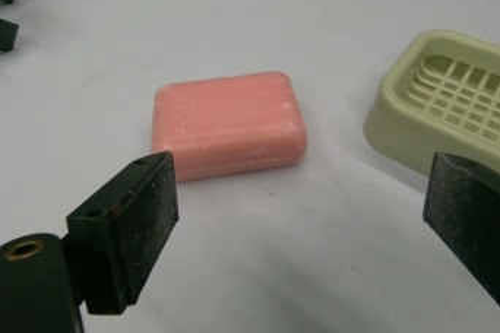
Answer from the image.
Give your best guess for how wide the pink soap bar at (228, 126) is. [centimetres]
The width across the pink soap bar at (228, 126) works out to 5.3 centimetres.

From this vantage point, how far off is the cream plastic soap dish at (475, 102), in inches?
The camera sees the cream plastic soap dish at (475, 102) at a depth of 7.1 inches.

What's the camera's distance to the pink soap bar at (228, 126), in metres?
The camera is separated from the pink soap bar at (228, 126) by 0.157 metres.

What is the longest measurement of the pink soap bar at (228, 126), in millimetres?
The overall length of the pink soap bar at (228, 126) works out to 74 millimetres.

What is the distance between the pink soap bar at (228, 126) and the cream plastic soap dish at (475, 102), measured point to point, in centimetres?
The vector from the pink soap bar at (228, 126) to the cream plastic soap dish at (475, 102) has a length of 14.0 centimetres.

